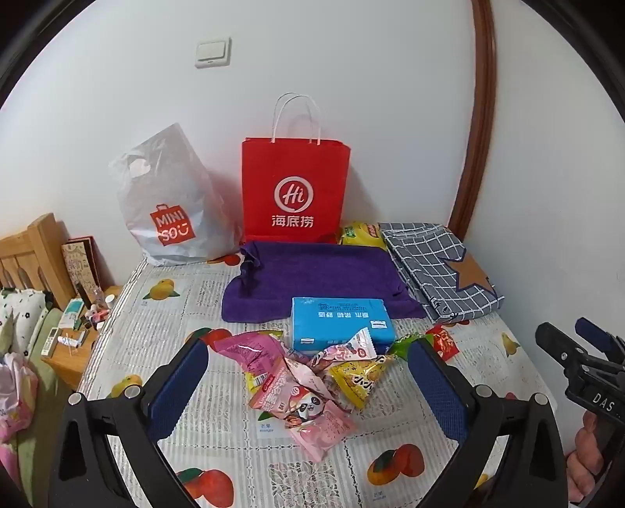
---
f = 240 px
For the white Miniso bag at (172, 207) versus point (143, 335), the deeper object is the white Miniso bag at (172, 207).
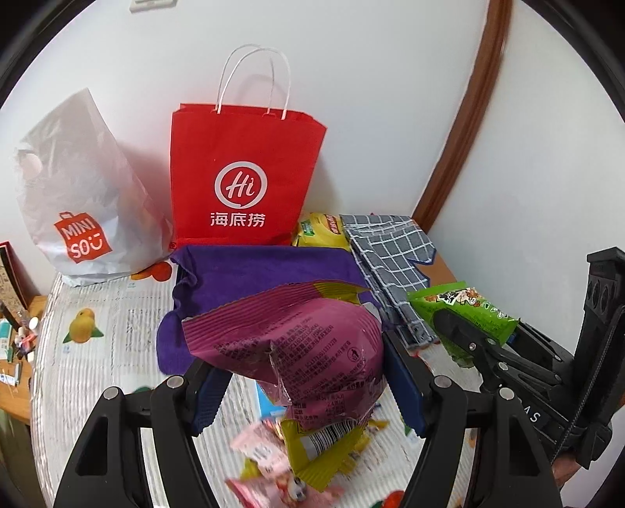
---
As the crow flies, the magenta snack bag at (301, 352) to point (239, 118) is 317 millimetres.
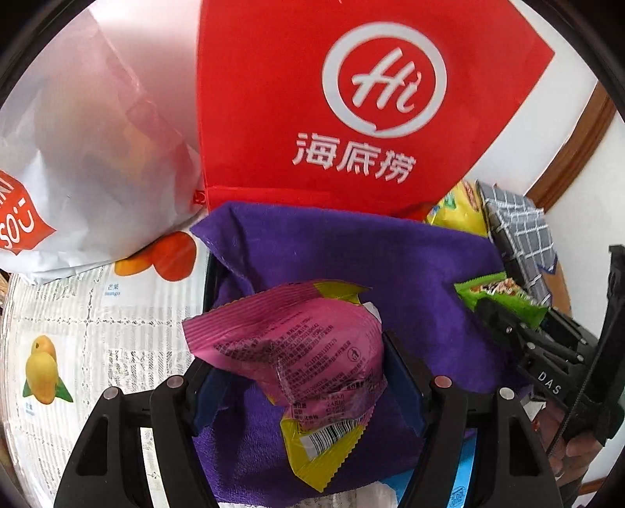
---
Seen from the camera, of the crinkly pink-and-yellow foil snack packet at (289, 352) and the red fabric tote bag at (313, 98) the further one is the red fabric tote bag.
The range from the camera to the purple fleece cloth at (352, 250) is 221 millimetres.
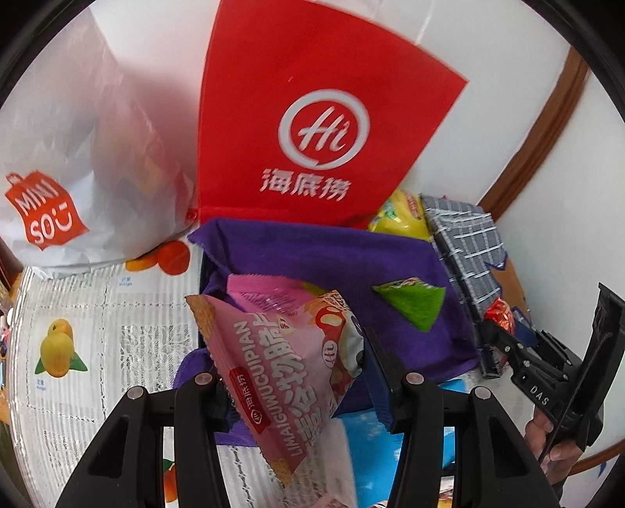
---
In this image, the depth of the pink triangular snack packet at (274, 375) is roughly 74 millimetres.
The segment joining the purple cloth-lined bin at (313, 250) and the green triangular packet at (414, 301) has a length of 140 millimetres.
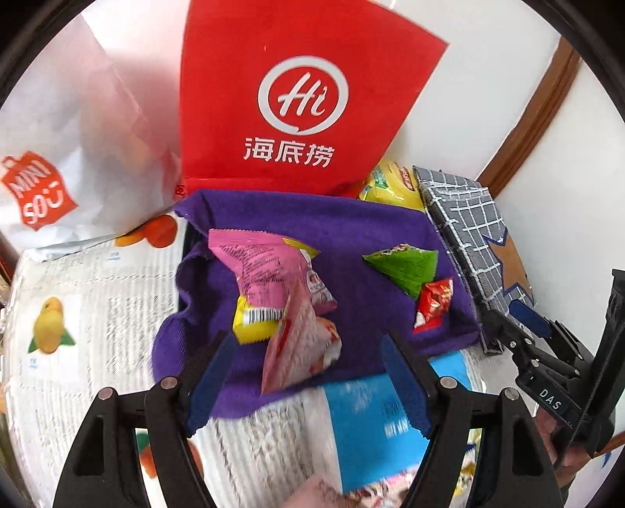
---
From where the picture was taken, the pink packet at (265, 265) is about 179 millimetres away.
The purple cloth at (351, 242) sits 301 millimetres from the camera.
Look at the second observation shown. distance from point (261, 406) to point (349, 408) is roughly 178 millimetres
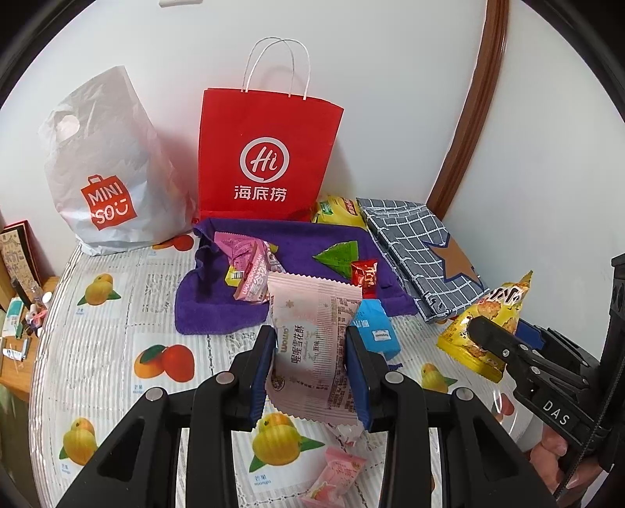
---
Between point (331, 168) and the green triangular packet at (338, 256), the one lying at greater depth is point (331, 168).
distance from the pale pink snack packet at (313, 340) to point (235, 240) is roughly 270 millimetres
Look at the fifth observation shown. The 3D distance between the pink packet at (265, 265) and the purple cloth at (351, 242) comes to 154 millimetres.
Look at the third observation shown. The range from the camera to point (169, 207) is 172 millimetres.
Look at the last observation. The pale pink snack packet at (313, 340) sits 109 millimetres from the camera.
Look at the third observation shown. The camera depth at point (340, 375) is 83 millimetres.
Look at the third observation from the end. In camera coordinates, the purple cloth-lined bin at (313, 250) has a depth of 300 millimetres.
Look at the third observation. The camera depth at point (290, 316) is 89 millimetres.
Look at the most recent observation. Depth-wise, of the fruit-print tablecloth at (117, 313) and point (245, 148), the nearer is the fruit-print tablecloth at (117, 313).
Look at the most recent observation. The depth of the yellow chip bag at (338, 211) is 524 millimetres.
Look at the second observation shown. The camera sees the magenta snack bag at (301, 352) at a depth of 81 millimetres.
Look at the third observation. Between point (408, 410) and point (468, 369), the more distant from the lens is point (468, 369).
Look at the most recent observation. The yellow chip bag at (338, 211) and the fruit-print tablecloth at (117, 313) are 473 millimetres apart.
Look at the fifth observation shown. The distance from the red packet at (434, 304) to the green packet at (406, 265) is 57 millimetres.
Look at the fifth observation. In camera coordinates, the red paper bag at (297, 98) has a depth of 177 millimetres.
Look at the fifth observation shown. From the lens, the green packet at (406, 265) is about 258 millimetres away.
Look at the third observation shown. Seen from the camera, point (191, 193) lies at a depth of 193 millimetres.
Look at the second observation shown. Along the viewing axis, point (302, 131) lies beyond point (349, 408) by 223 millimetres.
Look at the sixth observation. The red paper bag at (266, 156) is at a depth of 367 millimetres.
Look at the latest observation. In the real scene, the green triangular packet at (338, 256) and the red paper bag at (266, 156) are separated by 212 millimetres, point to point.
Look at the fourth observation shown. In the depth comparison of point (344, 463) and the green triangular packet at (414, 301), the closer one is point (344, 463).
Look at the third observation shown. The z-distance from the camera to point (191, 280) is 180 millimetres.
